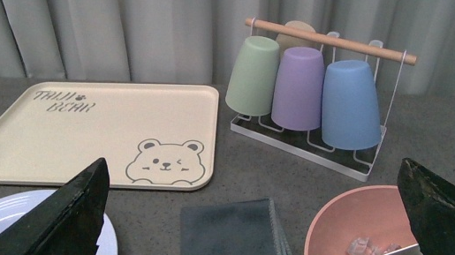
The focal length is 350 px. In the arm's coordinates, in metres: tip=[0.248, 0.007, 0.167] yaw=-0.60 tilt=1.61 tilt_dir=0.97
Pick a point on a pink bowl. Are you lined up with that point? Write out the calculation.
Pink bowl: at (371, 211)
Going straight down, the gripper lands: below the image
Error right in the image ≈ 0.149 m
Error up in the image ≈ 0.188 m
Image right, in the arm's axes = (cos(yaw), sin(yaw)) = (cos(-0.60), sin(-0.60)) = (0.825, -0.565)
Image up, in the arm's axes = (-sin(yaw), cos(yaw)) = (0.565, 0.825)
Move = error right × image right + error up × image up = 0.149 × (0.825, -0.565) + 0.188 × (0.565, 0.825) = (0.229, 0.071) m
Goal = tip + move = (0.248, 0.007) + (0.229, 0.071) = (0.477, 0.078) m
Length of the move = √(0.229² + 0.071²) = 0.240 m
Lined up (within 0.02 m)? 0.240 ≥ 0.02, so no
